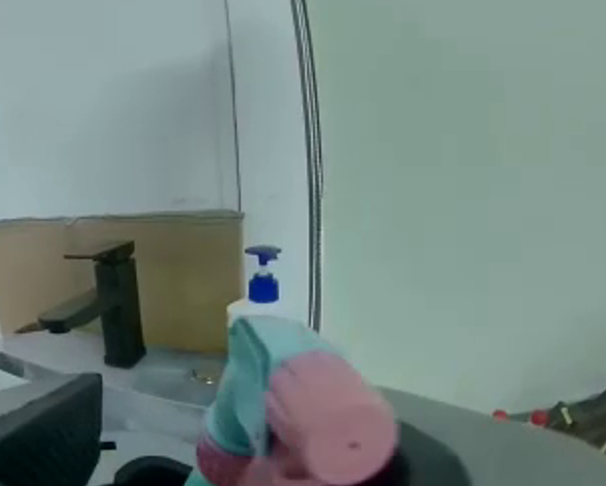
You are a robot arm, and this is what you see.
At which pixel can you see a black faucet, and how far away, in mm? If something is missing from the image, reply "absent".
column 103, row 302, 306 mm
Of point column 181, row 3 and point column 416, row 342, which lies nearer to the camera? Reply in plain English.
Closer: point column 181, row 3
Checking: how far is point column 41, row 89 from my camera right now (mm)? Reply in plain English.
Around 400 mm.
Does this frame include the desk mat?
Nope.
